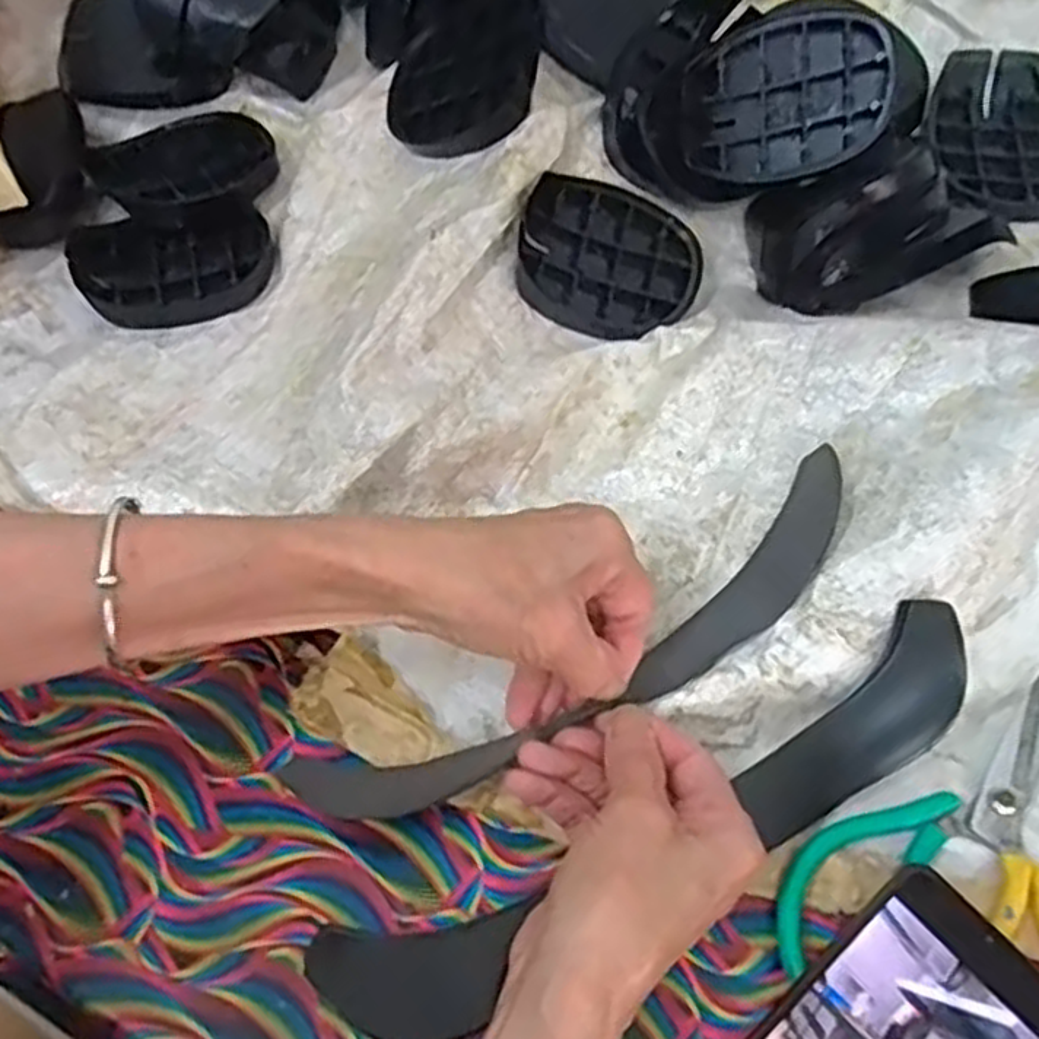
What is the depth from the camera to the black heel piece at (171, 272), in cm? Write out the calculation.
Edges: (75, 287), (278, 246)
Actual span parallel to the image plane ≈ 12.3 cm
Apparent span = √((278 - 75)² + (287 - 246)²) = 207 px
Focal length ≈ 970 px
Distance = focal length · actual span / apparent span = 970 · 12.3 / 207 = 57.6 cm
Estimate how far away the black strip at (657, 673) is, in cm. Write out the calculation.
Edges: (311, 809), (843, 491)
Actual span parallel to the image plane ≈ 27.5 cm
Apparent span = √((843 - 311)² + (809 - 491)²) = 620 px
Distance = focal length · actual span / apparent span = 970 · 27.5 / 620 = 43.0 cm
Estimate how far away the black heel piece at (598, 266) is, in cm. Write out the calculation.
Edges: (515, 260), (704, 262)
Actual span parallel to the image plane ≈ 10.7 cm
Apparent span = √((704 - 515)² + (262 - 260)²) = 189 px
Distance = focal length · actual span / apparent span = 970 · 10.7 / 189 = 54.9 cm
